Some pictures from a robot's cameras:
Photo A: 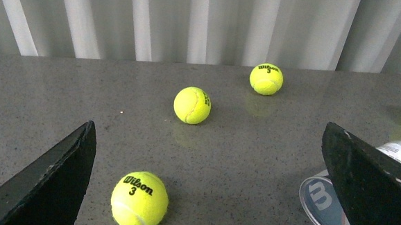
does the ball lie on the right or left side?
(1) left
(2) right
(1) left
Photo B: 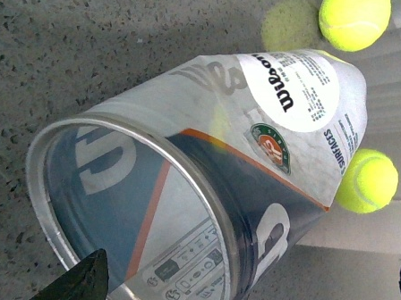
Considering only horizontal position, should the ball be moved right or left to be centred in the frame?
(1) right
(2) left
(2) left
